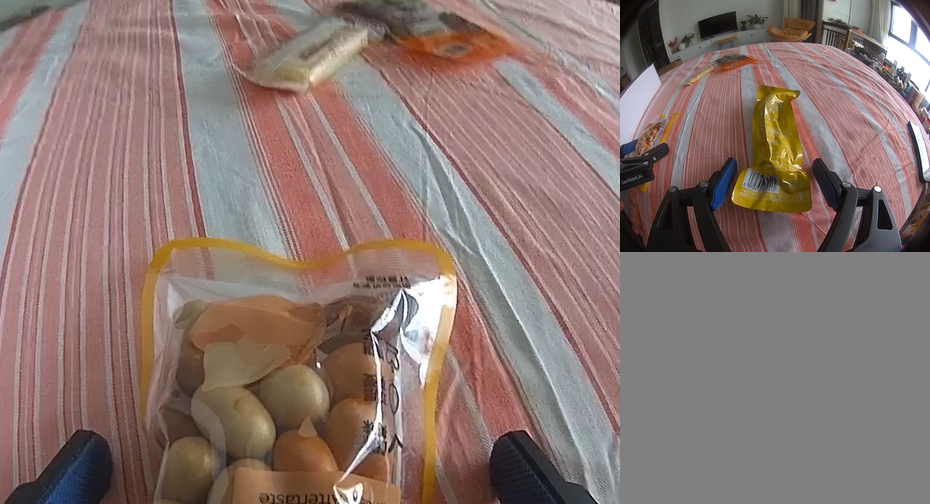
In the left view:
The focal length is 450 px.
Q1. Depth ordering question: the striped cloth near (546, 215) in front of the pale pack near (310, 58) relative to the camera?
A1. yes

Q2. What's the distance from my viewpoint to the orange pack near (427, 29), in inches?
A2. 10.9 in

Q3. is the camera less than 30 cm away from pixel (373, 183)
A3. yes

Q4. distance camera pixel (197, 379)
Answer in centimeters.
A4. 9.9 cm

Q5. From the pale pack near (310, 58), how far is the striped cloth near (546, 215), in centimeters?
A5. 14.2 cm

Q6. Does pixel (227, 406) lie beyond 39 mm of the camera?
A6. yes

